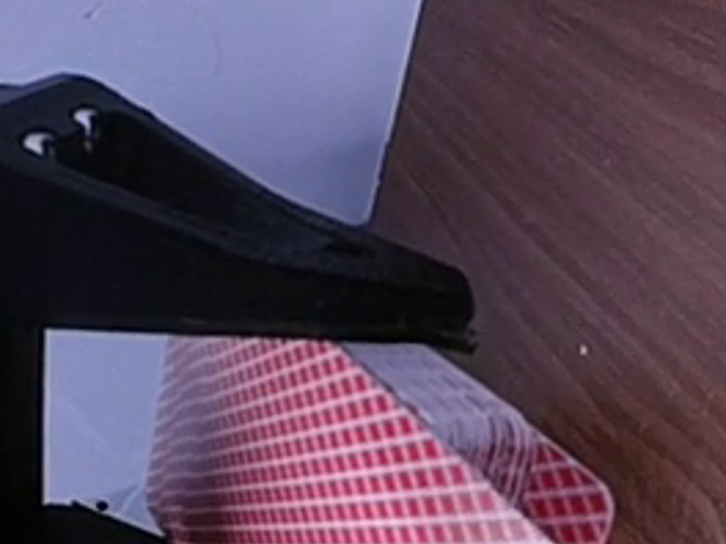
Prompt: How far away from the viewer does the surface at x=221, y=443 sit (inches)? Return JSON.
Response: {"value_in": 6.0}

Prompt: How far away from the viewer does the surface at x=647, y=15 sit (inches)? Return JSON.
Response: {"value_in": 13.8}

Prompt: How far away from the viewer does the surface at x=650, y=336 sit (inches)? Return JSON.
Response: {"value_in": 14.2}

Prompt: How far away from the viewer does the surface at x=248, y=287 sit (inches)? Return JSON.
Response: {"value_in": 4.5}

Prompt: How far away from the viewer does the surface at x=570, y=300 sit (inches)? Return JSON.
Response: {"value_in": 16.0}

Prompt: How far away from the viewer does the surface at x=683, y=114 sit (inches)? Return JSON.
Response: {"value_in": 13.3}

